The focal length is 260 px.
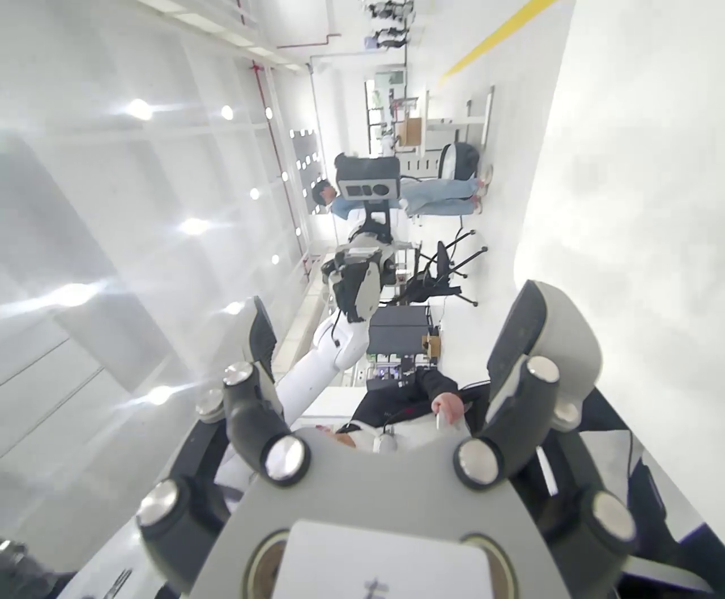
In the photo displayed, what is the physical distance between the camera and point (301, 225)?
600.2 cm

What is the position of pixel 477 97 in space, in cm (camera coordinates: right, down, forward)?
(92.8, -182.7, 252.5)

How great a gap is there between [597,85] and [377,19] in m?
6.517

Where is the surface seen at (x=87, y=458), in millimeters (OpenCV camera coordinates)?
(-3430, 2058, 2895)

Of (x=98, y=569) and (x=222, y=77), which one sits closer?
(x=98, y=569)

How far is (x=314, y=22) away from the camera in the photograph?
4929 millimetres

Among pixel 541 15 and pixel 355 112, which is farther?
pixel 355 112

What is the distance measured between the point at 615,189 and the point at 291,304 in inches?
230.50

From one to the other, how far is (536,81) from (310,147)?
5.334 meters

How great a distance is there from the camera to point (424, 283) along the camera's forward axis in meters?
2.660

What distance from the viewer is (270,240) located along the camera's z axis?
16.781ft

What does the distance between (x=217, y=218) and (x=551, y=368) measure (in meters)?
4.890

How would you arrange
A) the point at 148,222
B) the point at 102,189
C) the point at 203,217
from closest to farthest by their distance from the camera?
the point at 102,189 → the point at 148,222 → the point at 203,217

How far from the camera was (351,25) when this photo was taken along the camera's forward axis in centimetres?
488.2

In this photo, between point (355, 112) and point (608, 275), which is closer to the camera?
point (608, 275)

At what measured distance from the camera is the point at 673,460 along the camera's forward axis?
7.67 inches

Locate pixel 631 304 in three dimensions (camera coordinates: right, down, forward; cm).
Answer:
(22.3, 2.2, 22.8)

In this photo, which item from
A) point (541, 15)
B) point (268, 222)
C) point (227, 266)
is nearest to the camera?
point (541, 15)

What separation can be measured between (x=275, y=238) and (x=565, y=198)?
5.581 meters

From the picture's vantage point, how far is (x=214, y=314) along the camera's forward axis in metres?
4.017

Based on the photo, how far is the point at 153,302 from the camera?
10.769 ft

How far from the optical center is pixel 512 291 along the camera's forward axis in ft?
6.315

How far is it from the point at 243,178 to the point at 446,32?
12.607 ft
